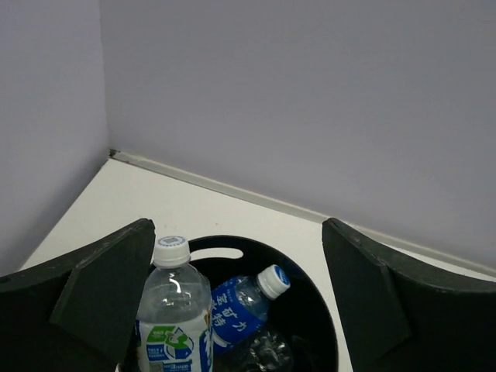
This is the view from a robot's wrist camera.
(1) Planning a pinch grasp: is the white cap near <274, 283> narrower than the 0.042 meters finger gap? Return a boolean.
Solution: True
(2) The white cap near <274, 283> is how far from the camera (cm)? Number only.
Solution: 32.0
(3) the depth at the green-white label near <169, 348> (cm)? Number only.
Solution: 24.7
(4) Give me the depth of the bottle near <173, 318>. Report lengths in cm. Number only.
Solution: 24.0
